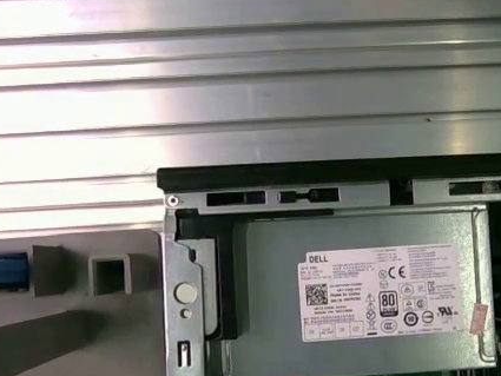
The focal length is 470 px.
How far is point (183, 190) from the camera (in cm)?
21.1
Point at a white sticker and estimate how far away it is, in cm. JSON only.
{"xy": [391, 290], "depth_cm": 22.3}
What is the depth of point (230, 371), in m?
0.220
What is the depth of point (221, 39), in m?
0.386
